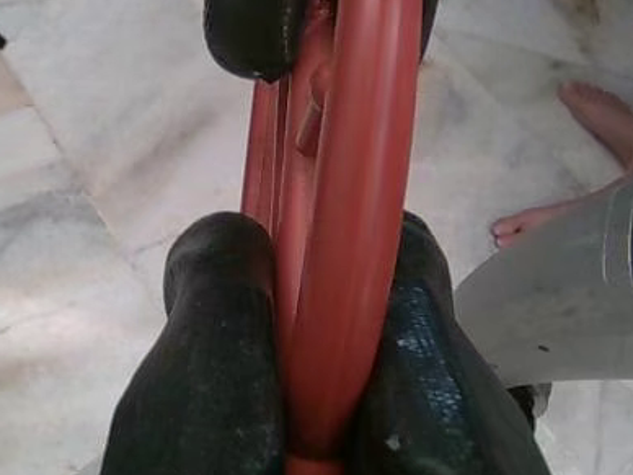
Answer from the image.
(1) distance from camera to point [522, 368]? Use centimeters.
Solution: 36.7
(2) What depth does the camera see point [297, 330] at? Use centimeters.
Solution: 6.3
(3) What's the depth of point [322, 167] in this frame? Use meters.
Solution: 0.064
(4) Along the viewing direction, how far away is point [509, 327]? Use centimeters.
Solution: 35.8
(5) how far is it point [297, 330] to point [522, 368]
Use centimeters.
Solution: 33.0
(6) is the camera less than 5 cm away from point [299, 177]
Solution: No
